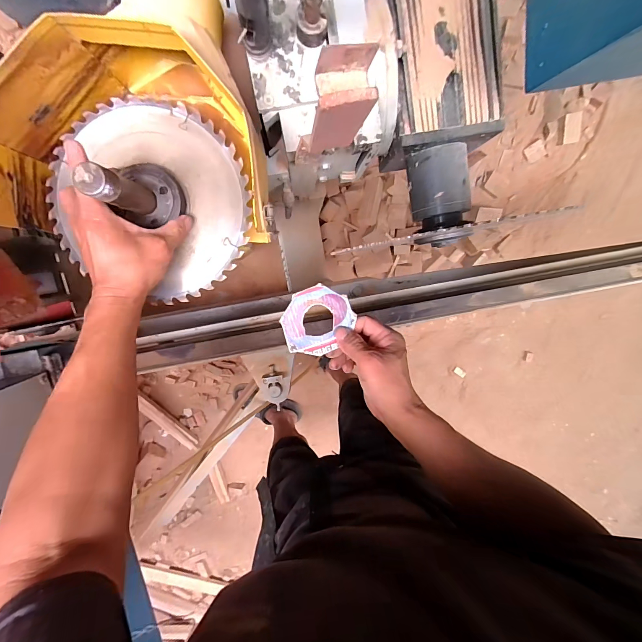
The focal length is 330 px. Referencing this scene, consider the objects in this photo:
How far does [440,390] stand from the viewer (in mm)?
1345

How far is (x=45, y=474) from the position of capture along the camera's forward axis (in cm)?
25.2

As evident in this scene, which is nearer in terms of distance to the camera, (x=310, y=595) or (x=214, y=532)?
(x=310, y=595)

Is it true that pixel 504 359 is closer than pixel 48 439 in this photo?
No

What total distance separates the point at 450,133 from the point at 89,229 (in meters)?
0.429

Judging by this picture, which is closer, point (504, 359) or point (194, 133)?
point (194, 133)

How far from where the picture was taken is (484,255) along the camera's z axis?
1168 mm

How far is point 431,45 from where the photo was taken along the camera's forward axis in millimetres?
397

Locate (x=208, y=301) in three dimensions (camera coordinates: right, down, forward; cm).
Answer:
(-31.4, -5.5, 92.7)

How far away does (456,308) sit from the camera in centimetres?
55.0

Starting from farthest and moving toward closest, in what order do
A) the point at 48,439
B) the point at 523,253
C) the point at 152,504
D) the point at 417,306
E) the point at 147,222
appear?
the point at 152,504, the point at 523,253, the point at 417,306, the point at 147,222, the point at 48,439

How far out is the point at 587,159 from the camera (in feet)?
3.613

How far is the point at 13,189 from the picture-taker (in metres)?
0.371

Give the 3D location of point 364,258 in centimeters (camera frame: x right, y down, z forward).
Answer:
(14.7, -21.3, 112.8)

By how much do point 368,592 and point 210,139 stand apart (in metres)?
0.482

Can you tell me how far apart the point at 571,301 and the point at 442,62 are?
111.6 centimetres

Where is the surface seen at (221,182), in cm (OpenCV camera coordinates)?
(-12.4, -17.2, 41.2)

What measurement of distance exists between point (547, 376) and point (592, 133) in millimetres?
858

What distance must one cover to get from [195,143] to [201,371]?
1.039 meters

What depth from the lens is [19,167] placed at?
379mm

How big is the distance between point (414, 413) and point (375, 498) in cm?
14.9

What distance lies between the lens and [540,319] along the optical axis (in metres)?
1.252

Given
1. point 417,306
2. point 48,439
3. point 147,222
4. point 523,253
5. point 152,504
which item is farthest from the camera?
point 152,504
